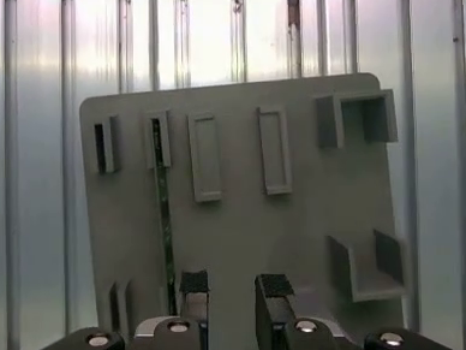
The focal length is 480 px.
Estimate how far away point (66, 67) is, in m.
0.333
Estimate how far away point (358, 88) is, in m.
0.328
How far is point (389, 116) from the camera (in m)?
0.291
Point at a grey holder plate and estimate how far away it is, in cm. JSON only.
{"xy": [279, 176], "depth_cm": 31.4}
